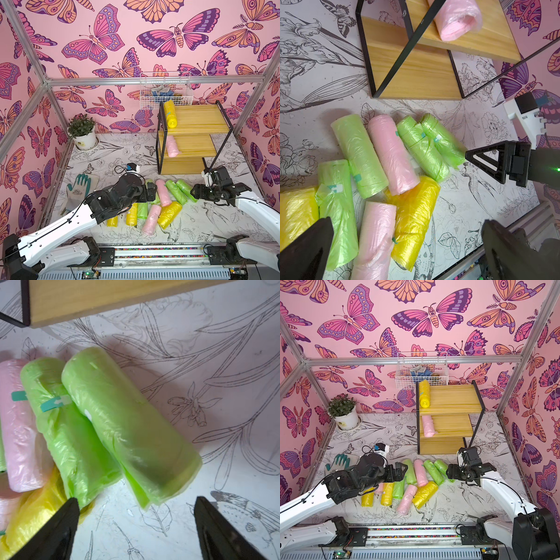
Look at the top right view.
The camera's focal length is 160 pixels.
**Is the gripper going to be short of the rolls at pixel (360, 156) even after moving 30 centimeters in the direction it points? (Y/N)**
N

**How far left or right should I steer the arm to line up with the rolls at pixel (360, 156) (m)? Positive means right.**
-0.079

